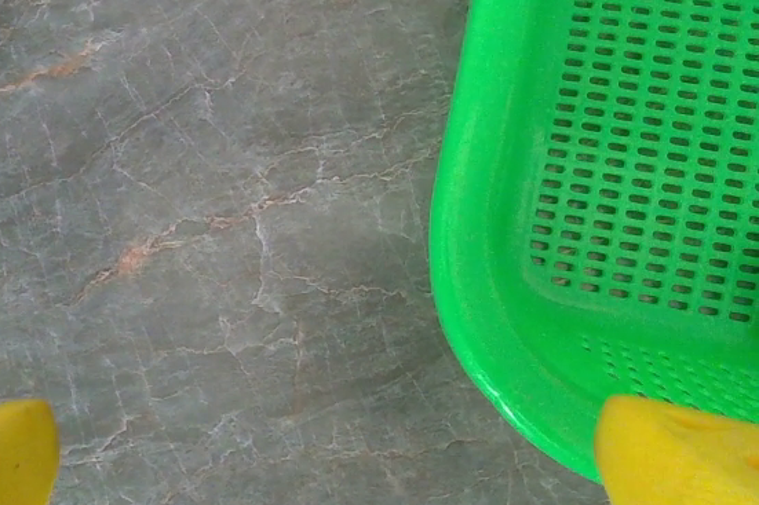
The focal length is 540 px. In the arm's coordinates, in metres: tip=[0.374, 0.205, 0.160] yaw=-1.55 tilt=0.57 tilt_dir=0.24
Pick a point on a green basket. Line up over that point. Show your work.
Green basket: at (595, 211)
Going straight down, the gripper lands at: (370, 333)
Offset right in the image ≈ 0.094 m
Offset up in the image ≈ 0.051 m
Image right, in the arm's axes = (cos(yaw), sin(yaw)) = (cos(-1.55), sin(-1.55)) = (0.021, -1.000)
Image up, in the arm's axes = (-sin(yaw), cos(yaw)) = (1.000, 0.021)
Move = offset right * image right + offset up * image up = 0.094 * (0.021, -1.000) + 0.051 * (1.000, 0.021) = (0.053, -0.093) m
Goal = tip + move = (0.374, 0.205) + (0.053, -0.093) = (0.427, 0.112) m
Length of the move = sqrt(0.053^2 + (-0.093)^2) = 0.107 m
Already lined up (within 0.02 m)? 0.107 >= 0.02, so no
